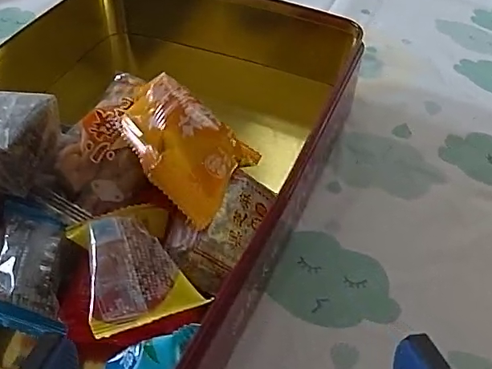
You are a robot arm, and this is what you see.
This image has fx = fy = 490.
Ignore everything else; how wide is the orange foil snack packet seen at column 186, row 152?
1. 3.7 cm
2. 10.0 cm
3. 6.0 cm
1.
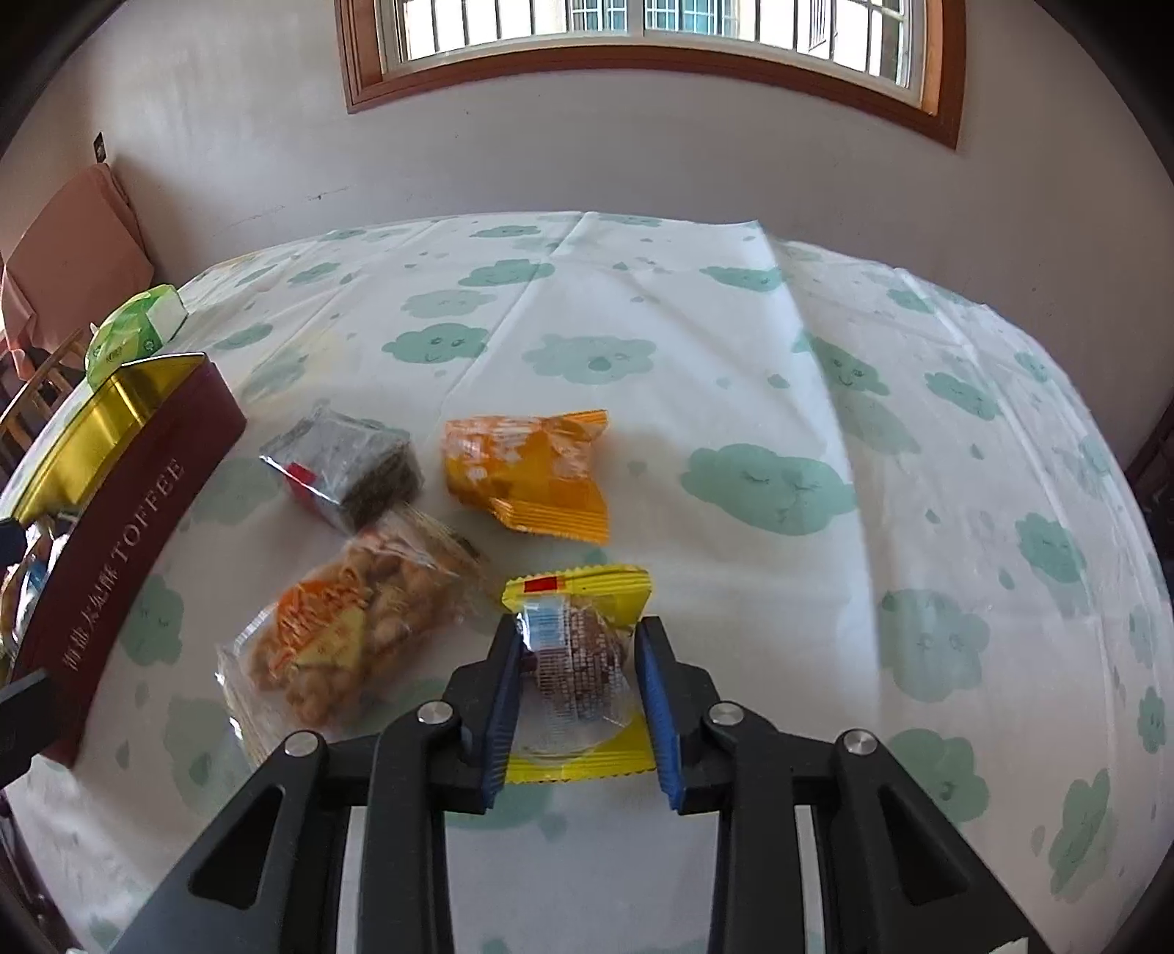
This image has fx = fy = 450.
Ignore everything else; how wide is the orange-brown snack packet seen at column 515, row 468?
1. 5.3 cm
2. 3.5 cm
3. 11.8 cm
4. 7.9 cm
2.
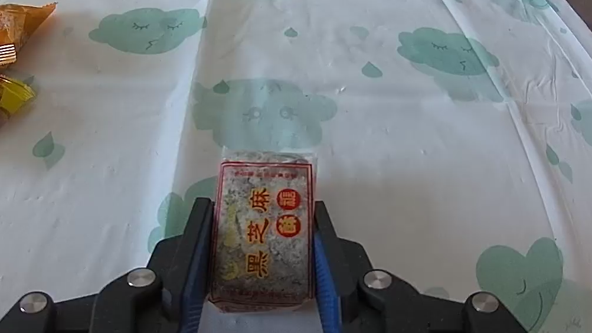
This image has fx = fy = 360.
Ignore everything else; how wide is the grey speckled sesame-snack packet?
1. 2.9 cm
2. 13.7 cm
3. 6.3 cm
1.
